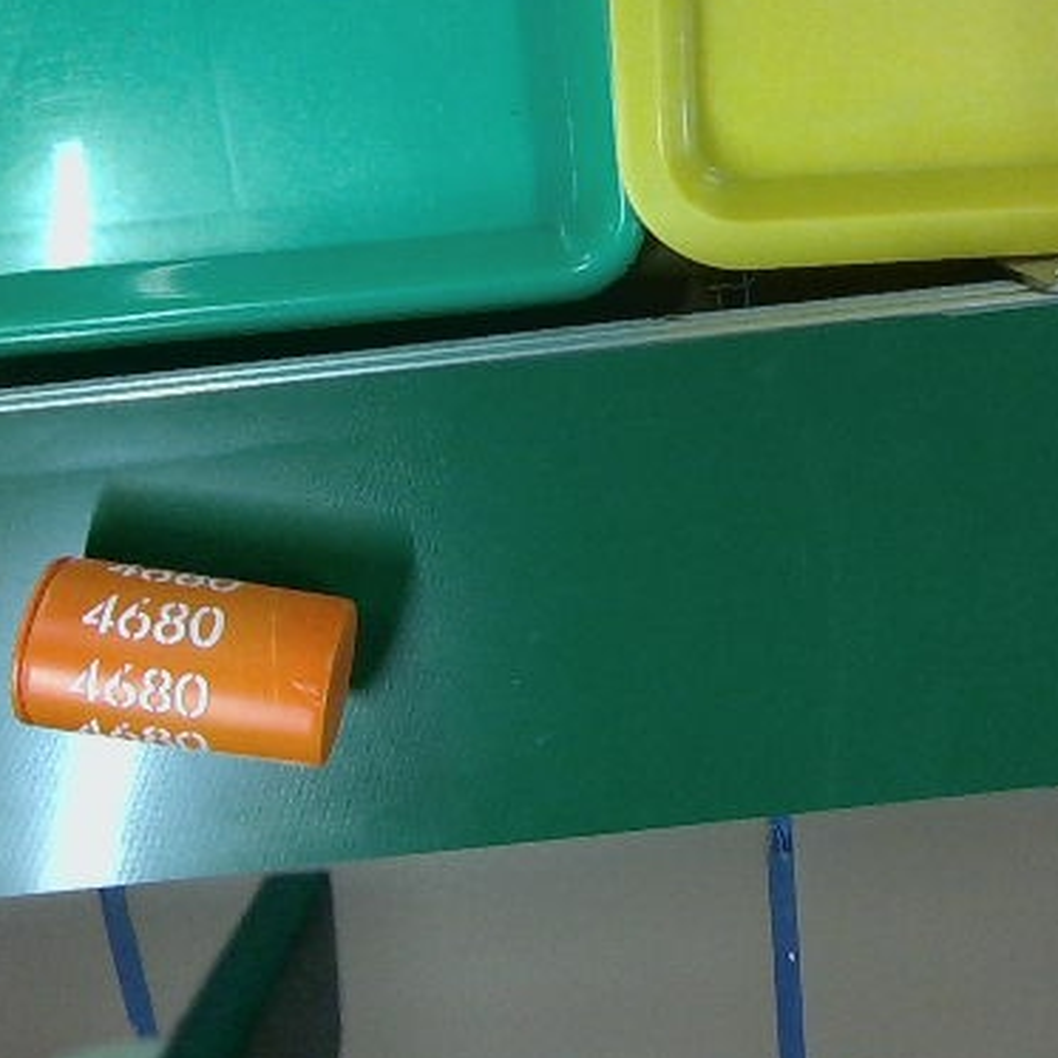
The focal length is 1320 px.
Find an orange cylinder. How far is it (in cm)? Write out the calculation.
Position in the image: (154, 656)
Opposite edges: (20, 634), (348, 686)
Apparent size = √((348 − 20)² + (686 − 634)²) = 332 px
Real size ≈ 8.6 cm
Depth = focal length × real size / apparent size = 1320 × 8.6 / 332 = 34.2 cm
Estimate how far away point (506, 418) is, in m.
0.359
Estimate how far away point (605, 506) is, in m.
0.367
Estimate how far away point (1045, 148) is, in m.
0.409
